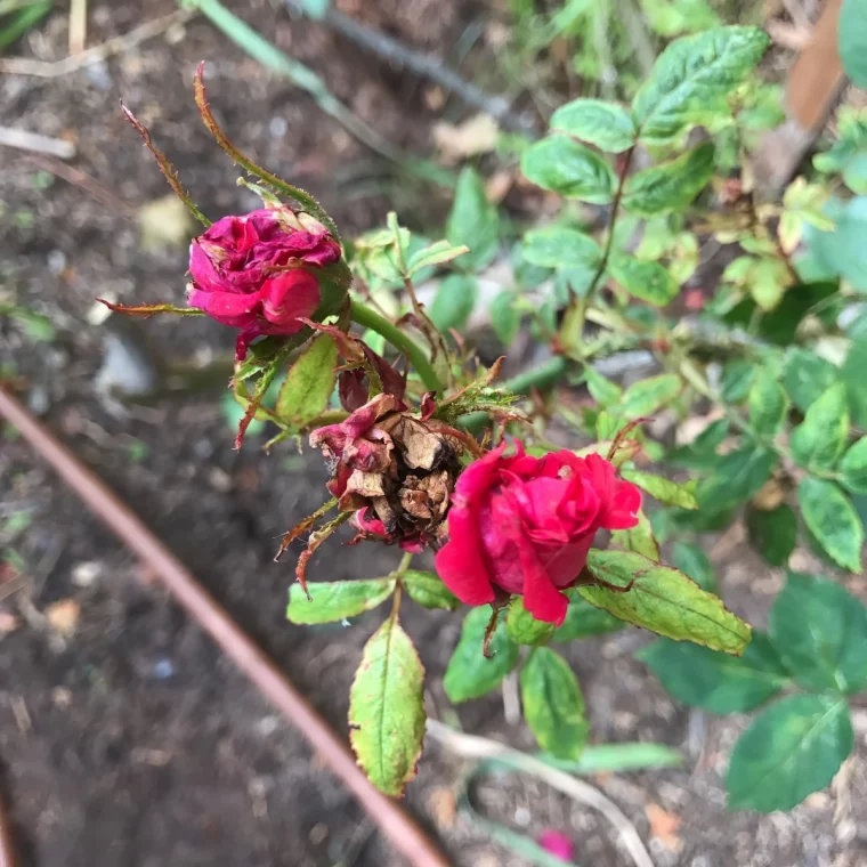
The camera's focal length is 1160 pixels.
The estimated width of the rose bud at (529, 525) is 37 millimeters.
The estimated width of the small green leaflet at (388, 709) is 17 millimeters.
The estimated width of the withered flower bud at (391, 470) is 30 millimeters.
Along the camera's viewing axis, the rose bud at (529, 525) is 211 millimeters out.
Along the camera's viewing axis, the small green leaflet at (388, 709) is 270 millimeters out.
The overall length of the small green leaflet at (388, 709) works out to 41 millimeters.
